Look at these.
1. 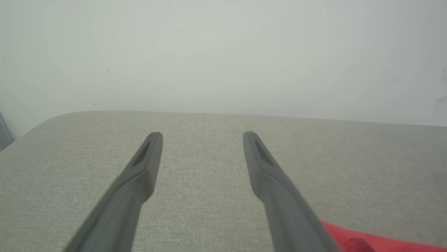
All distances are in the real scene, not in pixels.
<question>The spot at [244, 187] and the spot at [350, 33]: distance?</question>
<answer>21.0 inches</answer>
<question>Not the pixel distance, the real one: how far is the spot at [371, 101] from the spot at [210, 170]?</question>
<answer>24.7 inches</answer>
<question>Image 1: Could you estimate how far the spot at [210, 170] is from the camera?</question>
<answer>11.8 inches</answer>
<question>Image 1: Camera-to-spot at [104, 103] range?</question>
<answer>24.8 inches</answer>
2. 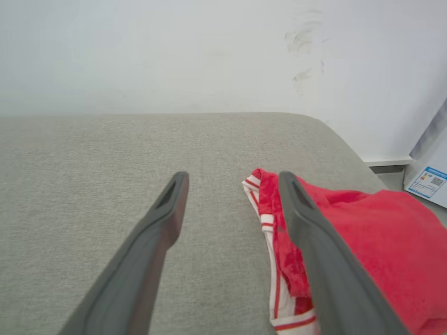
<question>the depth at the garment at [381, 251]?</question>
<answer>6.8 inches</answer>
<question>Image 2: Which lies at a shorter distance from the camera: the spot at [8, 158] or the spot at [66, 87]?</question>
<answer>the spot at [8, 158]</answer>
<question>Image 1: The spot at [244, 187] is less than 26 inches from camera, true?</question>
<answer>yes</answer>
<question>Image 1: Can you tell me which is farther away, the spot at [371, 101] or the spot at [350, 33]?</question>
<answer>the spot at [371, 101]</answer>
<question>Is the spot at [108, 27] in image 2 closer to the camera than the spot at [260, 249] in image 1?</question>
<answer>no</answer>
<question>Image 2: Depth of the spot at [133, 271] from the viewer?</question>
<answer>2.6 inches</answer>
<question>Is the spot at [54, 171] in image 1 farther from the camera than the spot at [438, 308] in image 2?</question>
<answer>yes</answer>
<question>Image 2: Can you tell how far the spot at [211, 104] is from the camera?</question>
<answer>23.3 inches</answer>
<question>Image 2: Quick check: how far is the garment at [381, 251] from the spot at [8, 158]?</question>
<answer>16.8 inches</answer>
